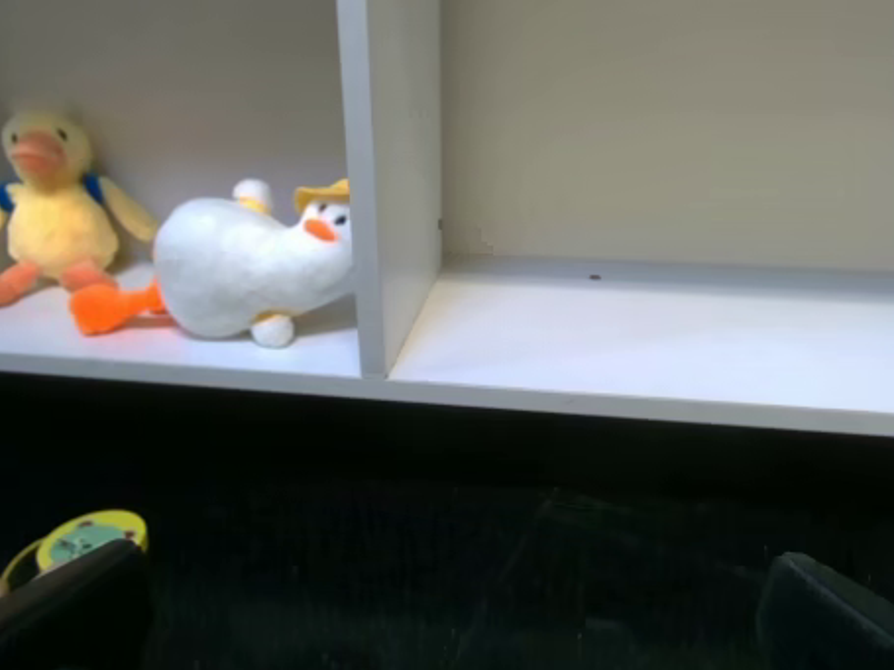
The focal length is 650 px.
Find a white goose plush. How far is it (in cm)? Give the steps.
Location: (248, 272)
Opposite edges: (211, 199), (211, 336)
Span in pixels = 336 - 199 = 137 px
Real span ~ 7.4 cm
Distance from the camera = focal length * real span / span in pixels = 650 * 7.4 / 137 = 35.1 cm
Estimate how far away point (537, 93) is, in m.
0.435
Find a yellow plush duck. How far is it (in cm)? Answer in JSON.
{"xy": [55, 205], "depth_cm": 41.7}
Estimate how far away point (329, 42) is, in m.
0.422
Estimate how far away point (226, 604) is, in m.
0.309
